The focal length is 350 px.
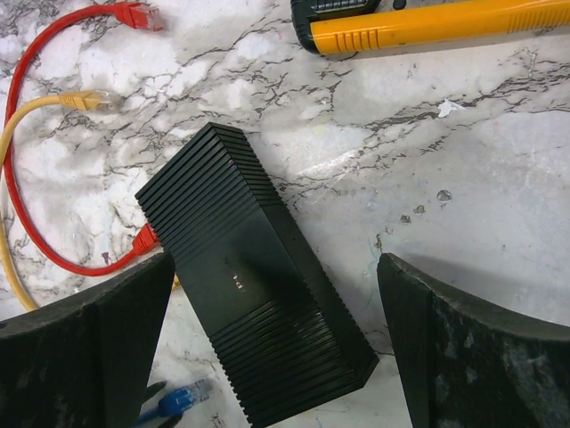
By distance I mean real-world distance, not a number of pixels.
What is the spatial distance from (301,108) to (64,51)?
0.671 ft

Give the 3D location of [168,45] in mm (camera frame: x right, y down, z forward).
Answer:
(-74, -106, 215)

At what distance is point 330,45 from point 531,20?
76 millimetres

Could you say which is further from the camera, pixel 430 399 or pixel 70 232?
pixel 70 232

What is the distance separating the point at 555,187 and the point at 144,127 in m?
0.224

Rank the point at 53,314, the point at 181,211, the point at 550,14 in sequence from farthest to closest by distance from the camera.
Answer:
1. the point at 181,211
2. the point at 550,14
3. the point at 53,314

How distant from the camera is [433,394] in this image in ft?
0.306

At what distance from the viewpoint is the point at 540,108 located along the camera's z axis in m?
0.135

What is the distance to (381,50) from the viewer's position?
16.0 cm

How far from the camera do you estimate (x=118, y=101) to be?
23.7cm

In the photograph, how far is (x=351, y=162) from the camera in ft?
0.554

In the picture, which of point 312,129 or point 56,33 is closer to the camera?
point 312,129

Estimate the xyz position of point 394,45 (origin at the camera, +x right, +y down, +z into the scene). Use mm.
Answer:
(46, -73, 149)

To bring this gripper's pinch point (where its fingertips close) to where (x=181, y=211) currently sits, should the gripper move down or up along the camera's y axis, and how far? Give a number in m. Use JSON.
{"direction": "up", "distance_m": 0.022}

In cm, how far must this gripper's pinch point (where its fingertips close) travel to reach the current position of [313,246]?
3.6

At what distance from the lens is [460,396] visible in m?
0.078

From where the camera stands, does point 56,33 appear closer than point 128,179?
No

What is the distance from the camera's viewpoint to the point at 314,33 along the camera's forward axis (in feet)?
0.513

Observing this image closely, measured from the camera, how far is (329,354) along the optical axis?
0.491 ft

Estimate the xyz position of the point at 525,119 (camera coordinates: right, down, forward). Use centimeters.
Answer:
(9.4, -3.9, 13.7)

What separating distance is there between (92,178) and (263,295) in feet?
0.562

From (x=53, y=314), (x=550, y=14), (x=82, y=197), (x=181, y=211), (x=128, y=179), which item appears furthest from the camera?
(x=82, y=197)

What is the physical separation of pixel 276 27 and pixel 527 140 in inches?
5.15

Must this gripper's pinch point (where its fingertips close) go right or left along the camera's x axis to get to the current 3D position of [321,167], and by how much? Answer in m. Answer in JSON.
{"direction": "right", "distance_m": 0.023}

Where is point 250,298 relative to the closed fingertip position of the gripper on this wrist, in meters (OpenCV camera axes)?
(-0.012, 0.019, 0.017)

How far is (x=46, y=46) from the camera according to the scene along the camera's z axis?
0.880ft

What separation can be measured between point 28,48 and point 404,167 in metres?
0.299
